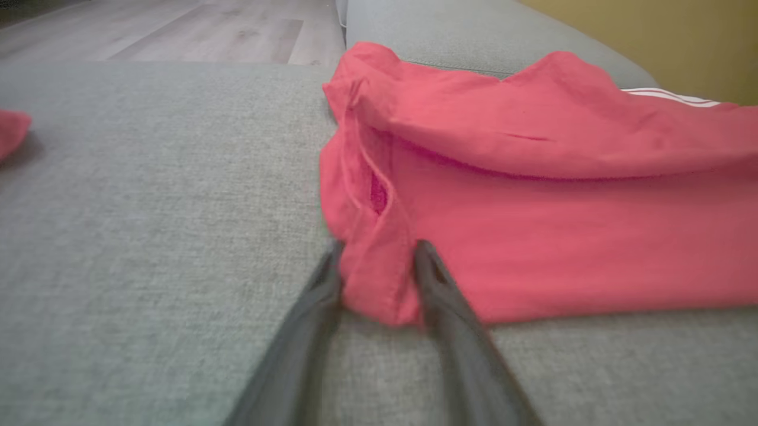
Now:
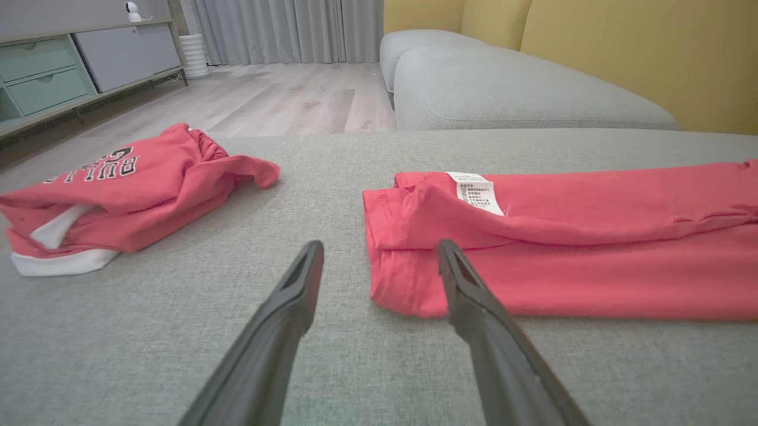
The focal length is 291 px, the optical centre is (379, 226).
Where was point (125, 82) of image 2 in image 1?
out of view
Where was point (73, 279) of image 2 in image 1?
out of view
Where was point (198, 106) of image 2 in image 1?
[101, 25]
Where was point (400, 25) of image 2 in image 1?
out of view
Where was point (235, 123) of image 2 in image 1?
[147, 50]
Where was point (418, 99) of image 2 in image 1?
[369, 32]
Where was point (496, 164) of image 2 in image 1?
hidden
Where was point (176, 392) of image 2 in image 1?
out of view
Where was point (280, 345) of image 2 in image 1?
on the gripper
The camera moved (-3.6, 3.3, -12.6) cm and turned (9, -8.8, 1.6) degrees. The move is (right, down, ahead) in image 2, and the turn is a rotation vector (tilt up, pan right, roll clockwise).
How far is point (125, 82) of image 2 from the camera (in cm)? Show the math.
Same point in image 1: out of view, so can't triangulate
Depth by eye: about 177.0 cm
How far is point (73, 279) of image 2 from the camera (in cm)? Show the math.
Same point in image 1: out of view, so can't triangulate
Depth by eye: about 18.6 cm
